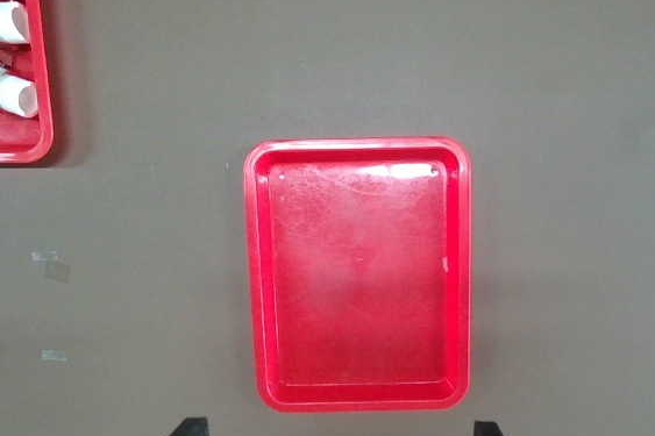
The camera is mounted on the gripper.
Ignore everything else; how wide is the tray at x=357, y=274, in cm? Return JSON.
=> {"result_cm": 26.6}
Guess how far the tray at x=357, y=274 is from the lens. Use cm. Return JSON.
=> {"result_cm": 56.9}
